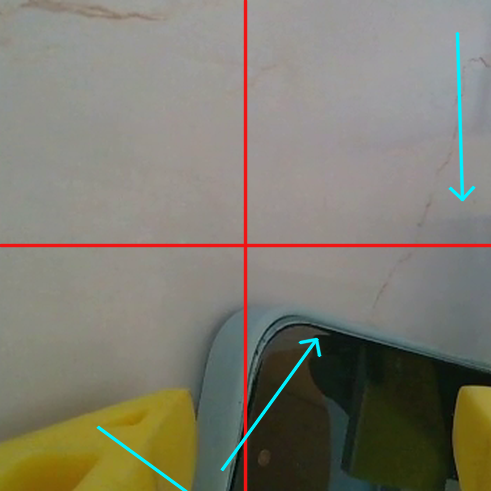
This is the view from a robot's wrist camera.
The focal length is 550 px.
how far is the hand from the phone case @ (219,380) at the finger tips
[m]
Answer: 0.026 m
